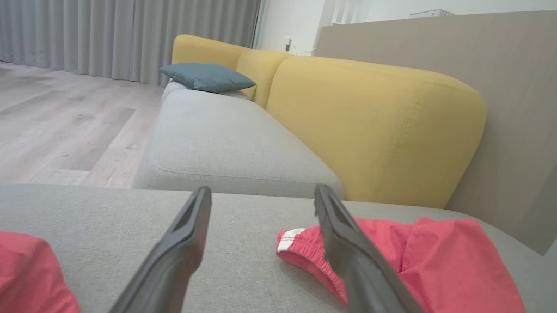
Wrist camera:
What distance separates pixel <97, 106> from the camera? 1988 millimeters
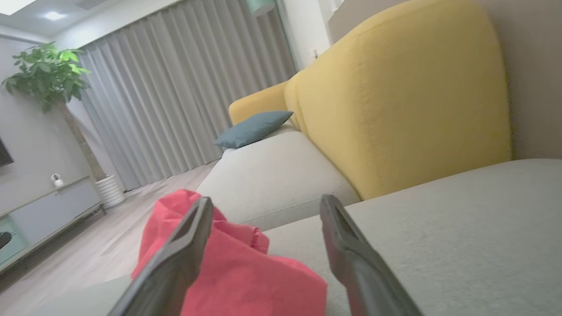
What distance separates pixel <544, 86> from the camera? 497 millimeters
